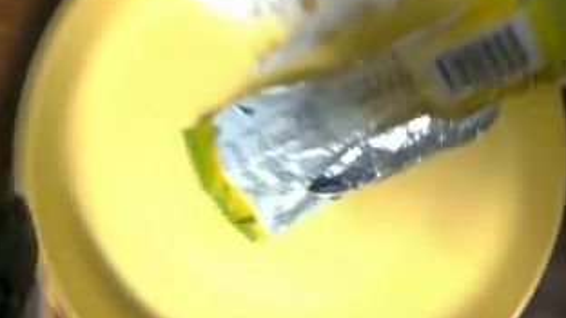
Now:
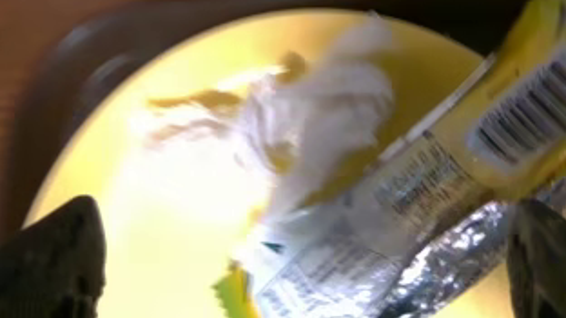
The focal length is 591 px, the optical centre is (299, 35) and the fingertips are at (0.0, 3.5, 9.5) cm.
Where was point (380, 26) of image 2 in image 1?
out of view
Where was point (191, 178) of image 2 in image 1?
out of view
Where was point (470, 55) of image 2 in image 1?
out of view
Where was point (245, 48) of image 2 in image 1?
out of view
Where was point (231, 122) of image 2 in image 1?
out of view
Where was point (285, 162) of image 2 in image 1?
[312, 4]
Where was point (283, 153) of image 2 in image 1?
out of view
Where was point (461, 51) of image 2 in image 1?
out of view
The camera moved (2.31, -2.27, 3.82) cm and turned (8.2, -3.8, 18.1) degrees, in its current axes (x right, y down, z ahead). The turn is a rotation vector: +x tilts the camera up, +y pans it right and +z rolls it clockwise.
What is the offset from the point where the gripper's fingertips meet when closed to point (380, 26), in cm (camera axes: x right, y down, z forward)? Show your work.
Same point in image 1: out of view, so can't triangulate
Depth by eye ~ 17.3 cm
Right of the camera = (x - centre x) * depth / focal length = (380 - 299) * 17.3 / 591 = 2.4 cm
Down from the camera = (y - centre y) * depth / focal length = (26 - 35) * 17.3 / 591 = -0.3 cm
From the fingertips = (right, down, depth) - fingertips = (2.4, -0.3, 17.3) - (0.0, 3.5, 9.5) = (2.4, -3.8, 7.8) cm
Between the fingers? no
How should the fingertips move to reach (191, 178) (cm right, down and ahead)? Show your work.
Same point in image 1: out of view, so can't triangulate
Depth by eye ~ 18.6 cm
Right of the camera = (x - centre x) * depth / focal length = (191 - 299) * 18.6 / 591 = -3.4 cm
Down from the camera = (y - centre y) * depth / focal length = (178 - 35) * 18.6 / 591 = 4.5 cm
From the fingertips = (right, down, depth) - fingertips = (-3.4, 4.5, 18.6) - (0.0, 3.5, 9.5) = (-3.4, 1.0, 9.1) cm
Between the fingers? no
